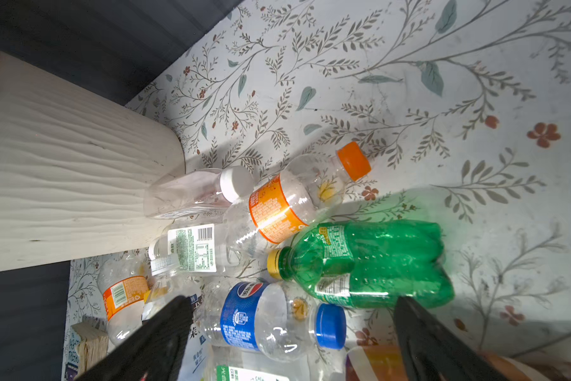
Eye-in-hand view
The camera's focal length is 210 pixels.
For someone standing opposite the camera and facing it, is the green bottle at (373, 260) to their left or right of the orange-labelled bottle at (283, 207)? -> left
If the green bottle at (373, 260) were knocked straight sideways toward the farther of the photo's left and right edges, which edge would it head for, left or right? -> left
